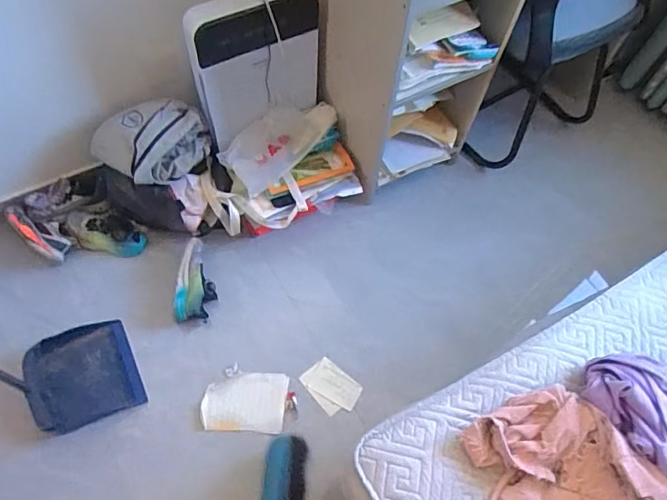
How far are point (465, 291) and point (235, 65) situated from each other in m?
0.860

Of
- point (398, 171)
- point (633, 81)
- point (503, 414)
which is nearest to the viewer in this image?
point (503, 414)

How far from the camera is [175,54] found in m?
1.177

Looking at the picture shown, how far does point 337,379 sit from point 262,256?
402 millimetres

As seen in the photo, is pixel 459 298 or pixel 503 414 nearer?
pixel 503 414

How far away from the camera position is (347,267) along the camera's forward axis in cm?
144.0

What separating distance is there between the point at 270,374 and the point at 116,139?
71.9 cm

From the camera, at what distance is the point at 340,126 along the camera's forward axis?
4.767 ft

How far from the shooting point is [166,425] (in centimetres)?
119.5

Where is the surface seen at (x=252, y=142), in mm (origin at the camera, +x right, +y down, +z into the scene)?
(-224, -296, 1378)

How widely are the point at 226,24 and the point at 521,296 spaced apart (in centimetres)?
105.7

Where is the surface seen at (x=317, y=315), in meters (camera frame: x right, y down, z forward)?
(-0.044, 0.178, 1.354)

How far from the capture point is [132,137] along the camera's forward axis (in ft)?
4.079

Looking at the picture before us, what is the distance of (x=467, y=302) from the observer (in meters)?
1.399

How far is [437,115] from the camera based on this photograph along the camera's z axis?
1.439 meters

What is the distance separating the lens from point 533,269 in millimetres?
1498

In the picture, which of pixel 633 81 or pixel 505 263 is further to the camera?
pixel 633 81

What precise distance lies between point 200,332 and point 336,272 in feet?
1.327

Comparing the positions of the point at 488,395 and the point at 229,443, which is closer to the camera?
the point at 488,395

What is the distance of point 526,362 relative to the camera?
83.1 cm

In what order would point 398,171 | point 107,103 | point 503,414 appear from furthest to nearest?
point 398,171 → point 107,103 → point 503,414

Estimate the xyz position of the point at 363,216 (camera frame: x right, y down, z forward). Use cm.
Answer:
(9.1, -10.2, 151.1)

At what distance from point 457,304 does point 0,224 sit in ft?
4.221
